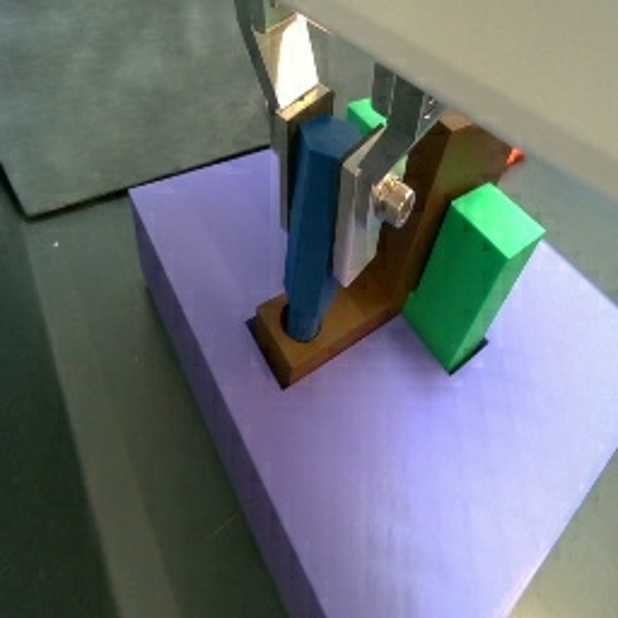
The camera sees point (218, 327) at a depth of 17.8 cm.
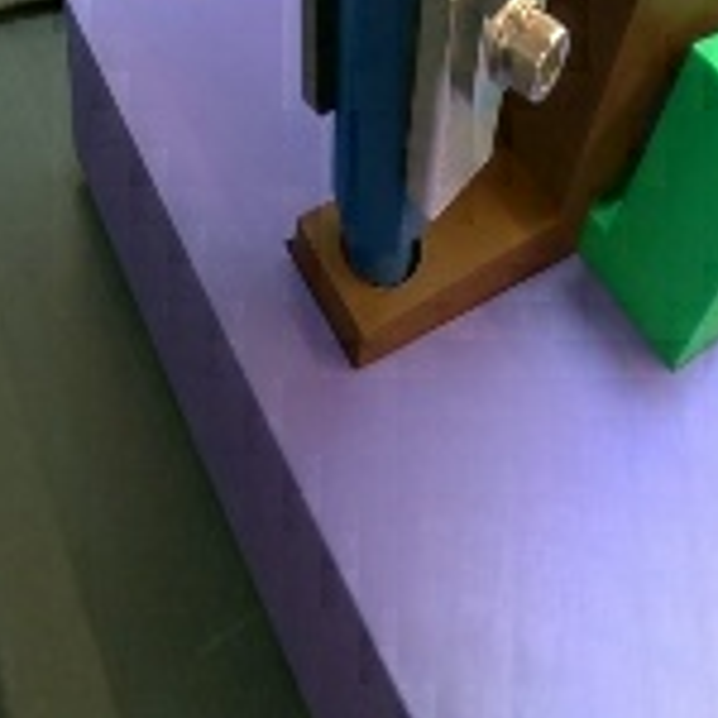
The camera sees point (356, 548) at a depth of 15.1 cm.
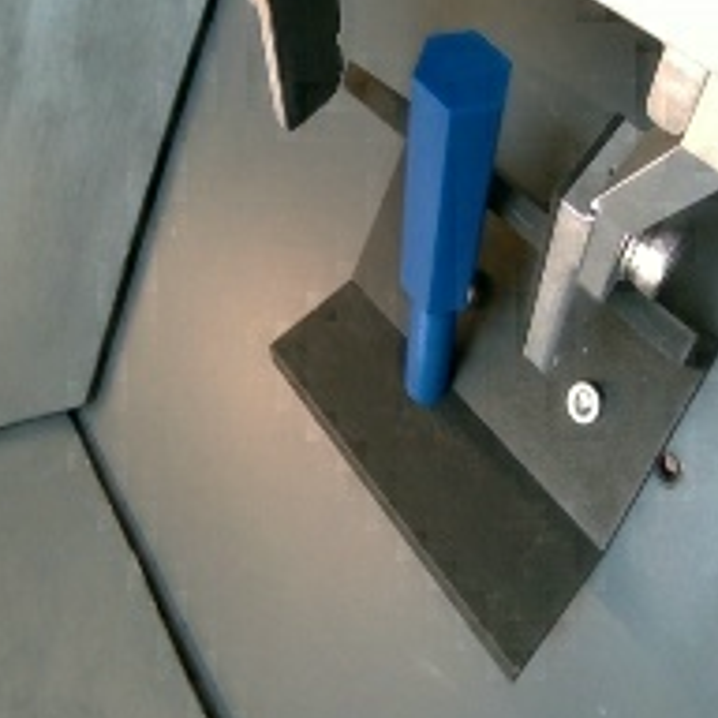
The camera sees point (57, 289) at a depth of 34.5 cm.
